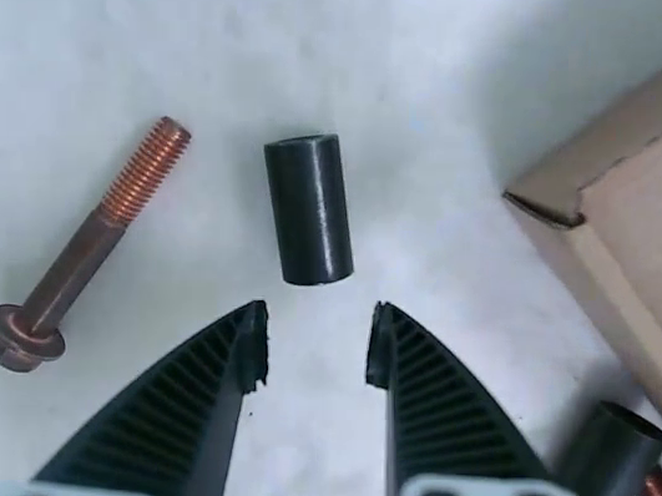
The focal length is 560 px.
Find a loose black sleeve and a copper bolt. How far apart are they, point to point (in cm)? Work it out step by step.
Loose black sleeve: pixel (309, 207), depth ≈ 14.3 cm
Copper bolt: pixel (86, 261), depth ≈ 15.2 cm
Gap across the image ≈ 6.2 cm
Depth gap = 15.2 − 14.3 = 0.9 cm
Distance = √(gap across the image² + depth gap²) = √(6.2² + 0.9²) = 6.3 cm
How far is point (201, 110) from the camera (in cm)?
15.0
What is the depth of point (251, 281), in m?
0.159
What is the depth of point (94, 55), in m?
0.148
